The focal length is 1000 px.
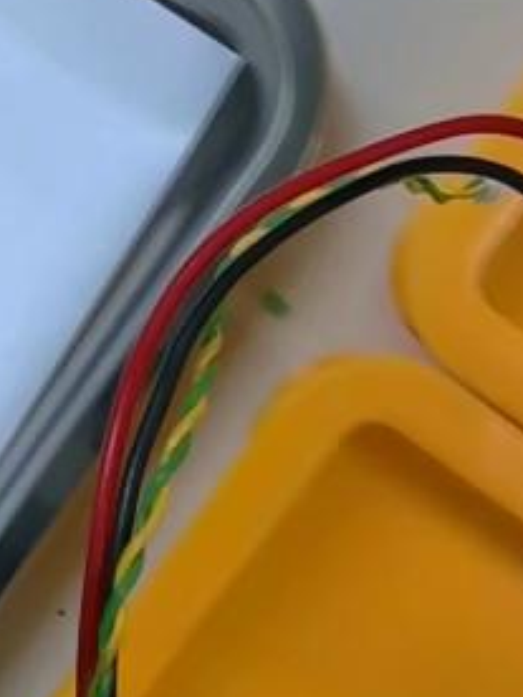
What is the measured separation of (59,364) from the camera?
0.912 feet

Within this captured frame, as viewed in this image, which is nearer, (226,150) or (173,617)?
(173,617)

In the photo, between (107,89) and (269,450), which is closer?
(269,450)

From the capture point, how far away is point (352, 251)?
0.28 meters

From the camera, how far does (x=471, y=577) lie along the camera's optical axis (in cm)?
29.0

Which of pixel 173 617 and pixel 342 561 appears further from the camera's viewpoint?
pixel 342 561

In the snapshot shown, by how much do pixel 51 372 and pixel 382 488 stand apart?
0.324 feet

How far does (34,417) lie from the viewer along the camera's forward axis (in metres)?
0.28

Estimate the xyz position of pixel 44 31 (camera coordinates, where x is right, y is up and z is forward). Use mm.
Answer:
(-58, 83, 271)

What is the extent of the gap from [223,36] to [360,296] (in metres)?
0.08

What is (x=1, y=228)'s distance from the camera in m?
0.28

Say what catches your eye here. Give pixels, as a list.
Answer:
- cable [145, 440]

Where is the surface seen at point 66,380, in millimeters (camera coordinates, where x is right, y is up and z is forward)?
(-55, -9, 278)

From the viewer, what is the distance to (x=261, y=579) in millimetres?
287

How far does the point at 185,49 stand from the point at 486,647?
0.19 m

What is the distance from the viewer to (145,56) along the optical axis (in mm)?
273

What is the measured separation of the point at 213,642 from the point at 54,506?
0.220 ft

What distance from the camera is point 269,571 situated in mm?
287
